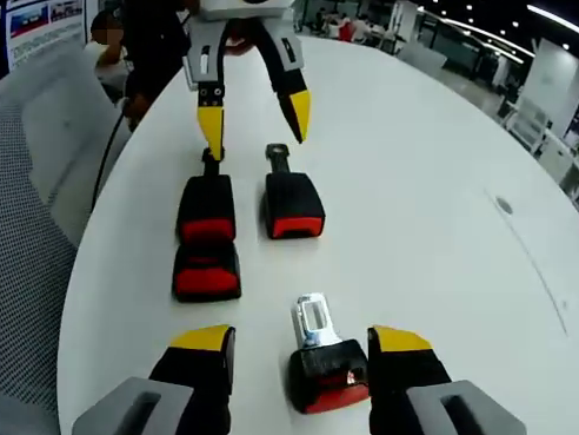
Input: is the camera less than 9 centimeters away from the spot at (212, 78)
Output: Nope
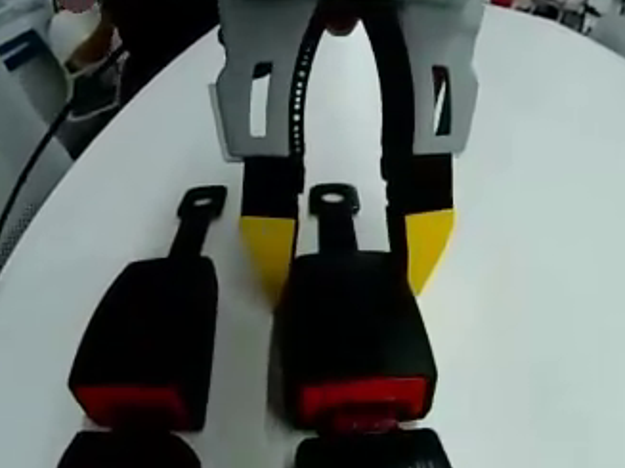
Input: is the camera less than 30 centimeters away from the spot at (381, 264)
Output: Yep
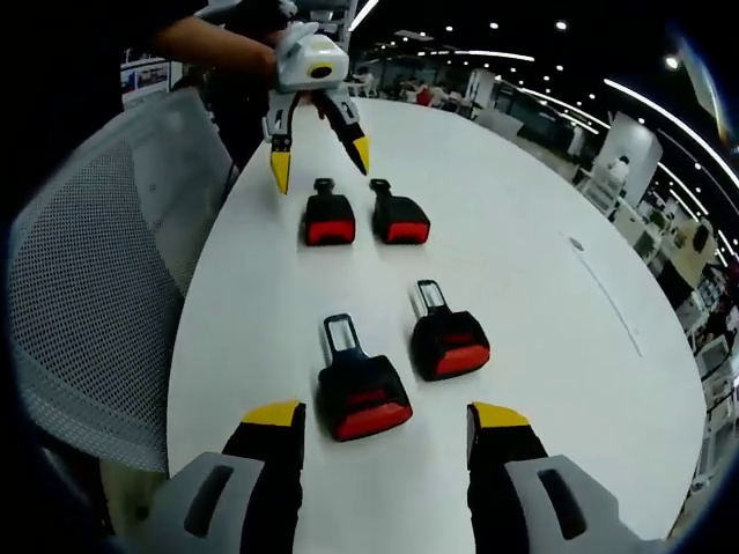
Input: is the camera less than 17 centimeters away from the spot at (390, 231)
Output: Nope
